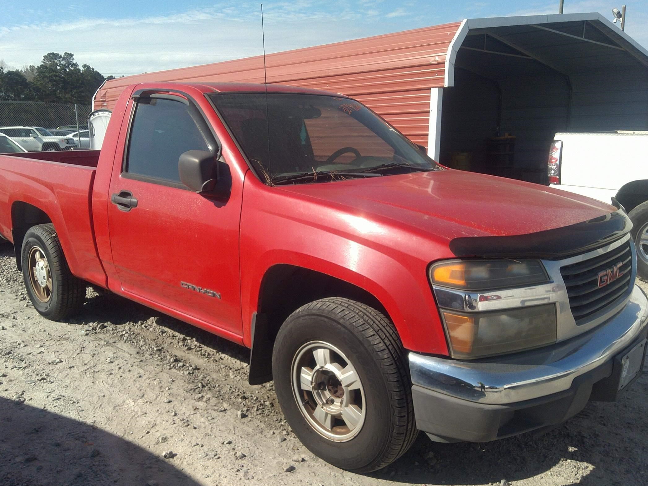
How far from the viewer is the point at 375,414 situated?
259cm

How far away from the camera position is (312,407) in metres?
2.99

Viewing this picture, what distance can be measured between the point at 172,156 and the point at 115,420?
5.33 feet

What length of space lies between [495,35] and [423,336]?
9346mm

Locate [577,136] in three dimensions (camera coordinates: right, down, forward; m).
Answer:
(2.77, -1.16, 6.51)

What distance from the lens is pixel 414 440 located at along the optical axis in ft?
8.92

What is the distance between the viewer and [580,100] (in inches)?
485

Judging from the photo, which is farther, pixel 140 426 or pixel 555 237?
pixel 140 426

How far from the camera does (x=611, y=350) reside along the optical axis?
2.64 metres

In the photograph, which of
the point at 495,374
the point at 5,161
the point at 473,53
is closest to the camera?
the point at 495,374

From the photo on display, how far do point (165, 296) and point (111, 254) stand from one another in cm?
63

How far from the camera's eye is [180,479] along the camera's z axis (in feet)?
9.29

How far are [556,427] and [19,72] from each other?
5803cm

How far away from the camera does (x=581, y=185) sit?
6.53 meters

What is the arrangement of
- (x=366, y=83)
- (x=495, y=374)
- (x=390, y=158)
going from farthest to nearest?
(x=366, y=83) → (x=390, y=158) → (x=495, y=374)

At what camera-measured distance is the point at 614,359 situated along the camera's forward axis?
2651mm

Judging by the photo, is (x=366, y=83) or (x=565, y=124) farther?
(x=565, y=124)

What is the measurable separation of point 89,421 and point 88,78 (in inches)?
2187

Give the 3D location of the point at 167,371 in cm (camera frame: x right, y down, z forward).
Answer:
(-109, 89, 404)

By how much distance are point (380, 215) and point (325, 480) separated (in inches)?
52.0

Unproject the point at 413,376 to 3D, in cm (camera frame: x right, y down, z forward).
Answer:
(37, 55, 244)

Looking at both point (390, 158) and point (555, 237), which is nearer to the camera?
point (555, 237)

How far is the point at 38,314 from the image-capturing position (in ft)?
17.3
